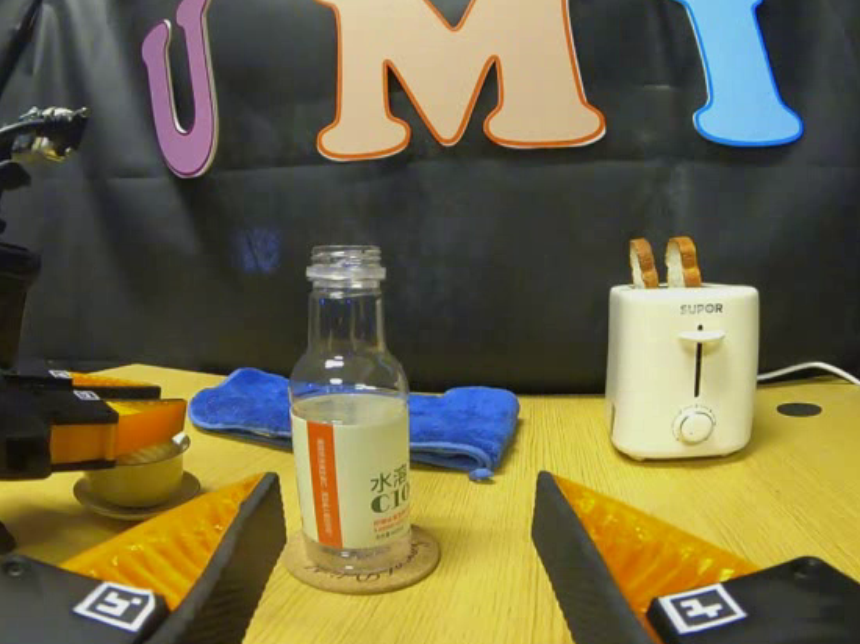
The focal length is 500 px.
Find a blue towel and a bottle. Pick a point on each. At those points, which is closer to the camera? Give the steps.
Blue towel: pixel (463, 421), depth ≈ 45.6 cm
Bottle: pixel (346, 385), depth ≈ 23.5 cm
Comparison: 23.5 < 45.6
Closer: bottle
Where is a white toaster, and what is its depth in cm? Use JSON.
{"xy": [679, 327], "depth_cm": 36.4}
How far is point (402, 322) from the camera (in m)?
0.655
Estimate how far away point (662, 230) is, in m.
0.567
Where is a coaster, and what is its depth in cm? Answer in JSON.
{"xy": [380, 580], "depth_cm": 23.4}
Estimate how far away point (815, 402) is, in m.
0.453
